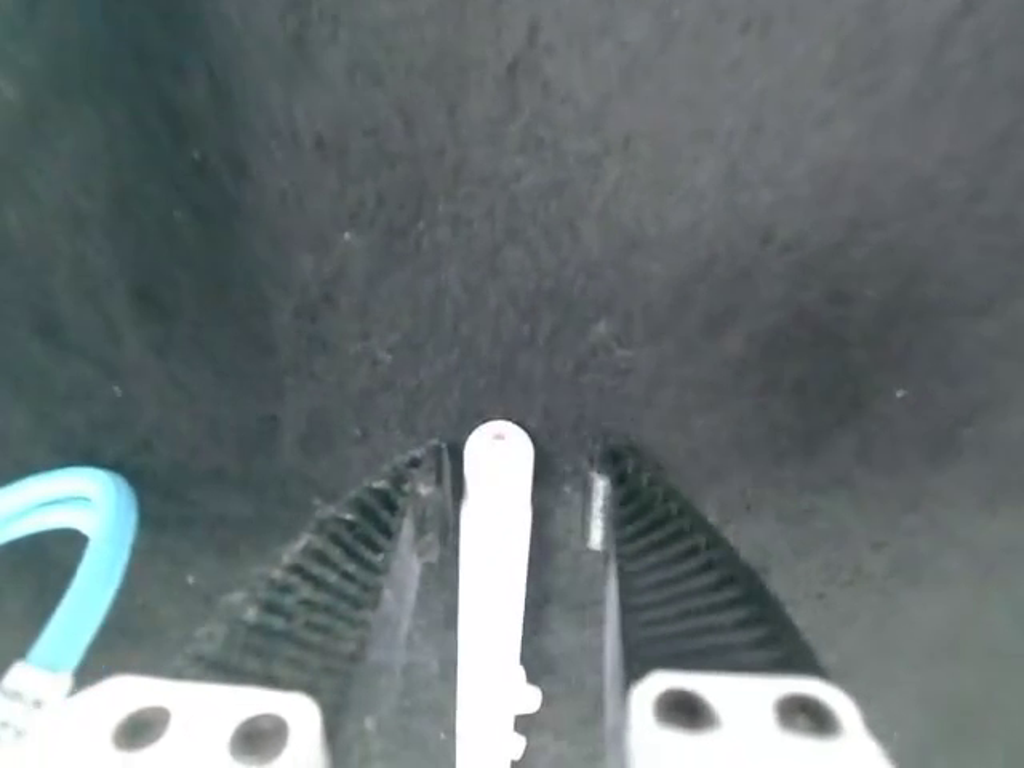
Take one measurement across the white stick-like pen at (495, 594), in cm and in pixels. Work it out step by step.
True span ≈ 1.3 cm
Opposite edges: (458, 594), (525, 594)
Span in pixels = 525 - 458 = 67 px
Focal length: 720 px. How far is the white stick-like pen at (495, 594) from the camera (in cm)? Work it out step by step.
Distance = focal length · true span / span in pixels = 720 · 1.3 / 67 = 14.0 cm
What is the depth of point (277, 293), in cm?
11.6
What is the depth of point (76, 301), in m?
0.119
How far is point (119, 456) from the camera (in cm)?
13.4
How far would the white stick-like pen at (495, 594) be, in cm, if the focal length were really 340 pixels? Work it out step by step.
Distance = focal length · true span / span in pixels = 340 · 1.3 / 67 = 6.6 cm
